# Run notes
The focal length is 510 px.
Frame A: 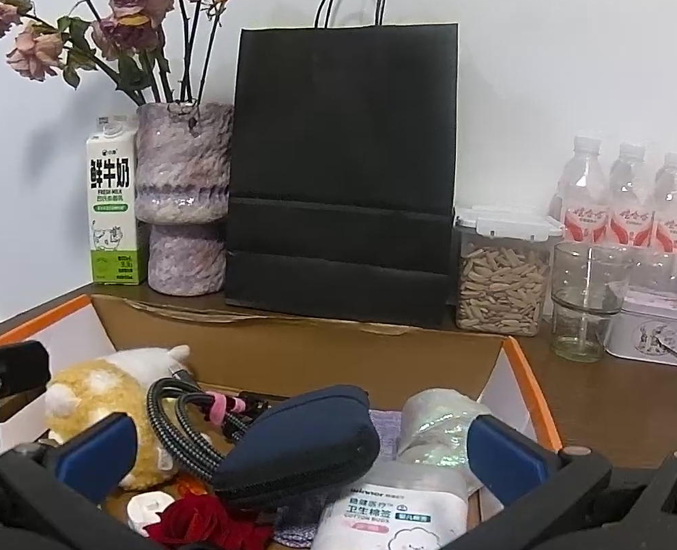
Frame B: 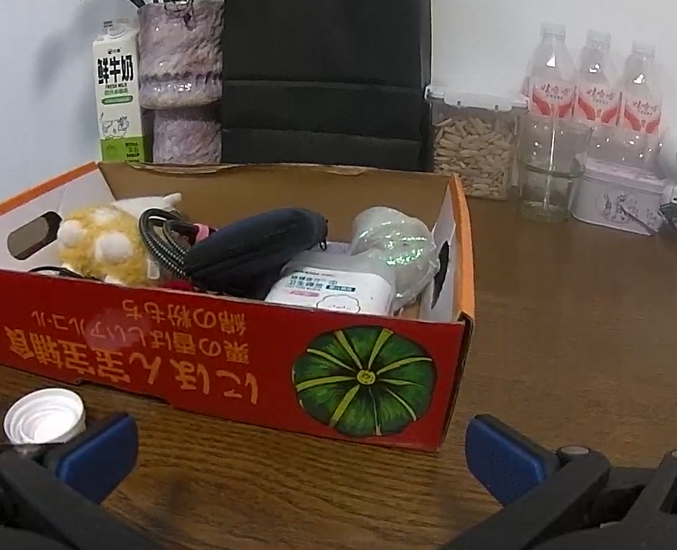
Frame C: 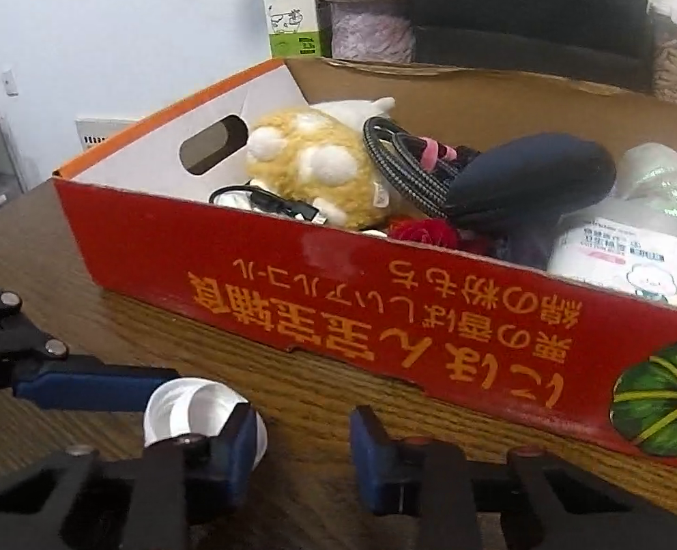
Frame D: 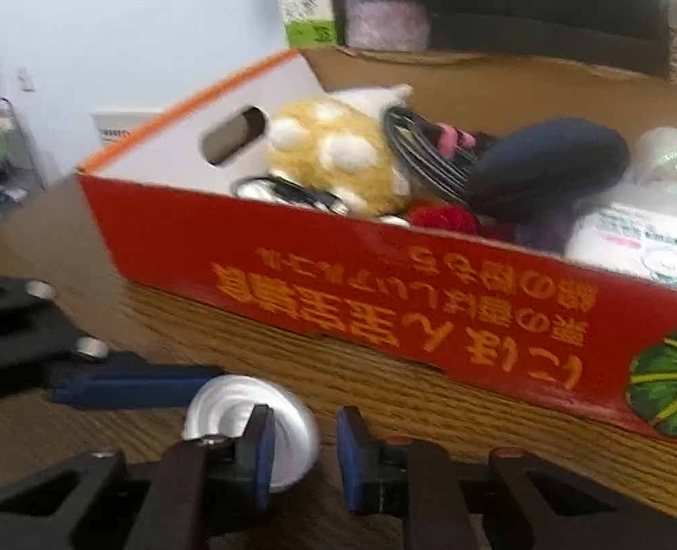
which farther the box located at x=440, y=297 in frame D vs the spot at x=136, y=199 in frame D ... the spot at x=136, y=199 in frame D
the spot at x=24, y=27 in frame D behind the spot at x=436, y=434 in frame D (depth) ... 38.6 in
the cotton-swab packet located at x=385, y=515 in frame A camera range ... 7.7 in
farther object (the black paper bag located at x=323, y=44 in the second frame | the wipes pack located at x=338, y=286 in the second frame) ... the black paper bag
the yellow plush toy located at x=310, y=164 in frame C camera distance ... 10.5 in
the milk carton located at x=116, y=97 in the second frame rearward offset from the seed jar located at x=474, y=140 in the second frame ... 4.2 in
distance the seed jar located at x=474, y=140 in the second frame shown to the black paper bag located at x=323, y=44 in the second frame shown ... 8.2 in
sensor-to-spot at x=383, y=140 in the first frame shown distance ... 20.4 in
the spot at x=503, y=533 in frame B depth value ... 2.4 in
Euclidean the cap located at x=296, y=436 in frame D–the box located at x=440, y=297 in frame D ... 2.5 in
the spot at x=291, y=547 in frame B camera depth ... 6.8 in
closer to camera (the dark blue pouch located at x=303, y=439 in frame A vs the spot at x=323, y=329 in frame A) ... the dark blue pouch located at x=303, y=439 in frame A
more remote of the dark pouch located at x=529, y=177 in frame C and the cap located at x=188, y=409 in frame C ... the dark pouch
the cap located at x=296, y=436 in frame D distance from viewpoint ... 5.9 in
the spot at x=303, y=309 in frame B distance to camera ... 7.7 in
